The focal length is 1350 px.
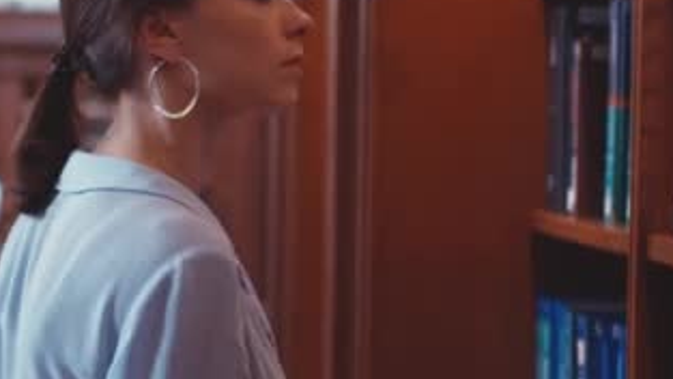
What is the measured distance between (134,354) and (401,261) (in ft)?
3.21

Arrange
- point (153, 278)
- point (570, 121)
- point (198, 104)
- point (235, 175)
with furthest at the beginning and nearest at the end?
point (235, 175)
point (570, 121)
point (198, 104)
point (153, 278)

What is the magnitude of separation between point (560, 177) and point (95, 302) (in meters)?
1.03

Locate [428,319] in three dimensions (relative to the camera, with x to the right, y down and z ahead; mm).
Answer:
(138, 195, 2048)

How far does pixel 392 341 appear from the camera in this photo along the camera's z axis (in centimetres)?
204

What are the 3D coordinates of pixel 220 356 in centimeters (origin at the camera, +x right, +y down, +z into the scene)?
(-9, 14, 110)

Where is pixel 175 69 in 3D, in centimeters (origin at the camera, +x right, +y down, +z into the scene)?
(-16, -12, 129)

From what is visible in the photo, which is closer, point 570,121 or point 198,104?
point 198,104

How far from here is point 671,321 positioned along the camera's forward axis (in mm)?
1457

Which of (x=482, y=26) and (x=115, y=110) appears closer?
(x=115, y=110)

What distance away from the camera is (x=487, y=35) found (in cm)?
204

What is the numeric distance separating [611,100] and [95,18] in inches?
29.5

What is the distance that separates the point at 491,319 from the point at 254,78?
87cm

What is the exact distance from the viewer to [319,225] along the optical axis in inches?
163

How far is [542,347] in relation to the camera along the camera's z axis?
6.65 feet

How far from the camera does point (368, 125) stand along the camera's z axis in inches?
80.3

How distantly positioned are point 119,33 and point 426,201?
0.87 m

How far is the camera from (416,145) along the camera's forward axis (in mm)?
2037

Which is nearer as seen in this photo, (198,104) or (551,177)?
(198,104)

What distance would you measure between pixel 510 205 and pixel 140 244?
3.35ft

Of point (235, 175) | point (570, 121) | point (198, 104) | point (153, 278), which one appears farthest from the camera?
point (235, 175)

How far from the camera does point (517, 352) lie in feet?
6.75

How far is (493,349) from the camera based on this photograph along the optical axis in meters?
2.06
